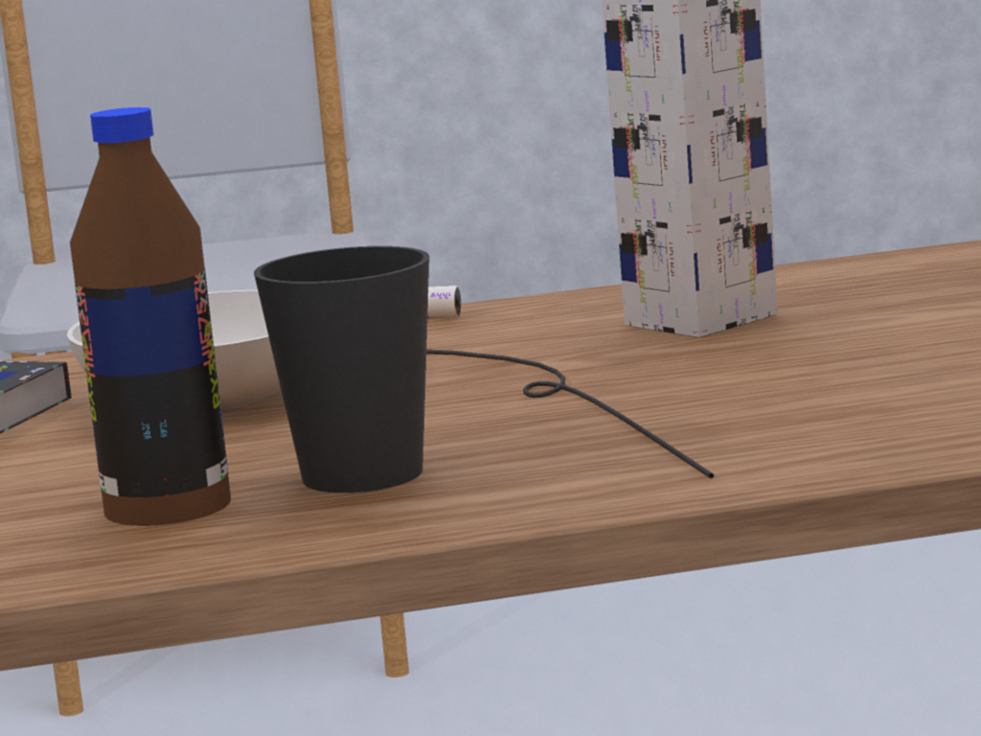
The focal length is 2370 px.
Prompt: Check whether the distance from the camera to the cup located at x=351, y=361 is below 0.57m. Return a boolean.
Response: False

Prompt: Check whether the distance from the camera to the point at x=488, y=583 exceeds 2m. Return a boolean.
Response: False

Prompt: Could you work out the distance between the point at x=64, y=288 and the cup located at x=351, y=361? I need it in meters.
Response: 1.69

